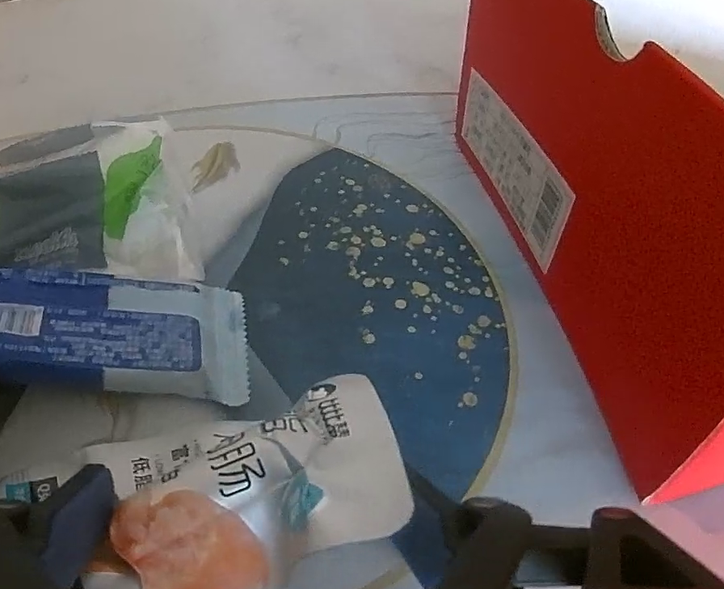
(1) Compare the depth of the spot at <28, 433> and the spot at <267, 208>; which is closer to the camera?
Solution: the spot at <28, 433>
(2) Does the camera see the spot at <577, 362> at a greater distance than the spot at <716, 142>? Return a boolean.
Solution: true
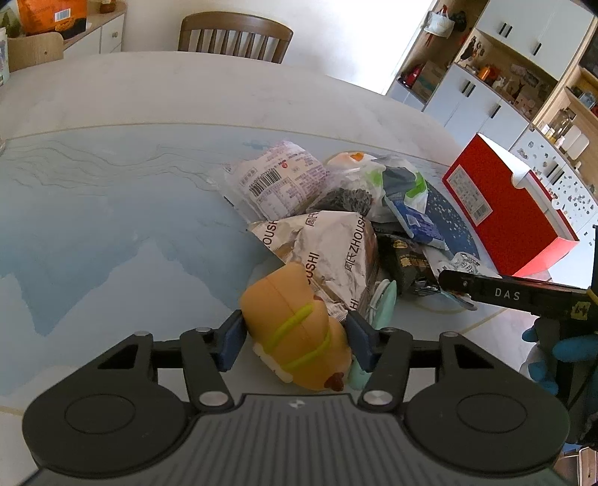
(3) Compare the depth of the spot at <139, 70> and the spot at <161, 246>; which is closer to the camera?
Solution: the spot at <161, 246>
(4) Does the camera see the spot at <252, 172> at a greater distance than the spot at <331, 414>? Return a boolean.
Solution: true
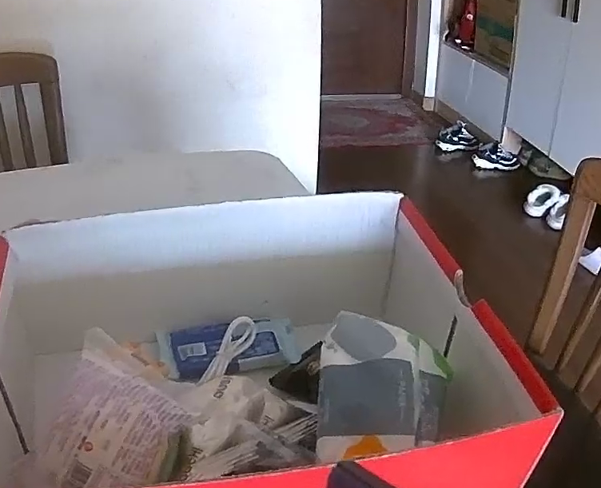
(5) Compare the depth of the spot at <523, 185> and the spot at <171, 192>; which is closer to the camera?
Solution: the spot at <171, 192>
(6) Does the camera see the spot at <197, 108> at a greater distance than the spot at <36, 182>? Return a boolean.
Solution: true
